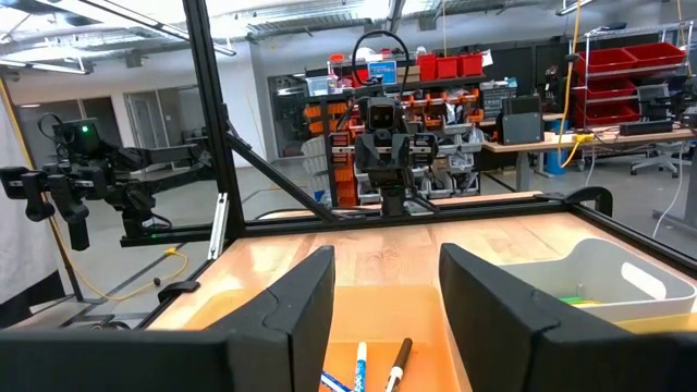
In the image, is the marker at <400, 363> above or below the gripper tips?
Below

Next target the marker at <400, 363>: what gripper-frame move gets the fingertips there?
Right: 1.5 in, down: 8.6 in, forward: 6.7 in

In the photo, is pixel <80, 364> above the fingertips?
No

